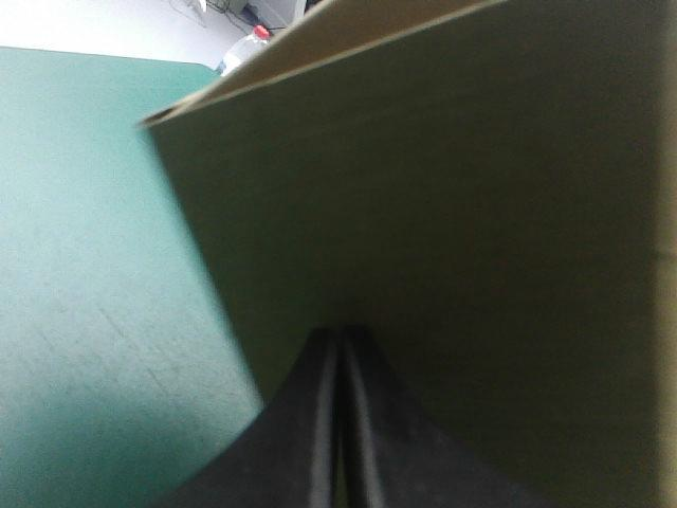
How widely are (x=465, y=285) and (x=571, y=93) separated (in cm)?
4.0

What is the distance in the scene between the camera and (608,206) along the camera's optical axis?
0.089 metres

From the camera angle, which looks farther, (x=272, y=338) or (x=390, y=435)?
(x=272, y=338)

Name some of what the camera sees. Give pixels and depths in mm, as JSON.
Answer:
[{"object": "wall", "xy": [476, 212], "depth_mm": 98}]

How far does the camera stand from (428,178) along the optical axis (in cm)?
9.8

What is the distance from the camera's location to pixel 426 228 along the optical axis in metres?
0.102

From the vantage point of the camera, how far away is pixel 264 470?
0.065 metres

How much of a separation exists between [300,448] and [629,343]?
65mm

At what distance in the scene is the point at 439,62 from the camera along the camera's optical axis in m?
0.089

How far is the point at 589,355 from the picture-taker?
4.00 inches

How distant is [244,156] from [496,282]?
0.188ft

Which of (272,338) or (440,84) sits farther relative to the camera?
(272,338)

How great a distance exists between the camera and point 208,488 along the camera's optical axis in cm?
6.1

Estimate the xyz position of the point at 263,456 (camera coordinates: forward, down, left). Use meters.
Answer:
(0.069, 0.030, 0.009)

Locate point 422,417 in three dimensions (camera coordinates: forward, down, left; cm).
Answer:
(8.0, 2.9, -1.3)

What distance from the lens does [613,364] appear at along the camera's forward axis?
0.330ft

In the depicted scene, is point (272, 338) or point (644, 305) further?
point (272, 338)

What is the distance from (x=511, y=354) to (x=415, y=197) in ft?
0.126
